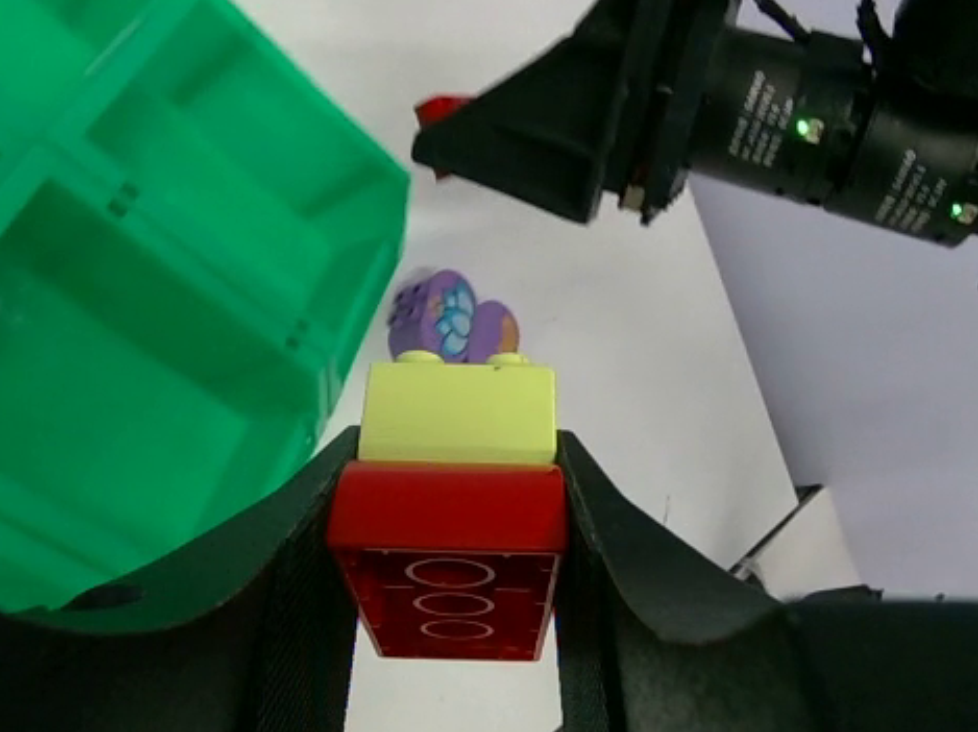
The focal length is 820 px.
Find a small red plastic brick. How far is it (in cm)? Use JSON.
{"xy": [449, 551], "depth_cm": 11.1}
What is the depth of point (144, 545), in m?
0.362
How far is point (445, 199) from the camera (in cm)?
56.4
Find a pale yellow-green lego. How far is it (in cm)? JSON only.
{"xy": [432, 411], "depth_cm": 13.2}
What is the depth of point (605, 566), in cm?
8.5
